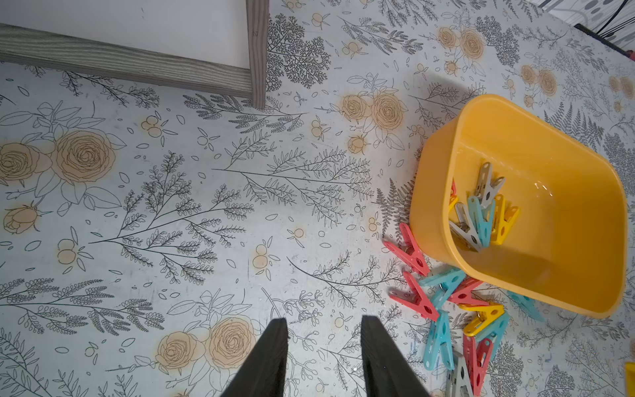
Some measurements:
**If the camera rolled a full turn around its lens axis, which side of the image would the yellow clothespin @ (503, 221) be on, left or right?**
right

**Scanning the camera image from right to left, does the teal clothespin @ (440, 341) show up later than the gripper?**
no

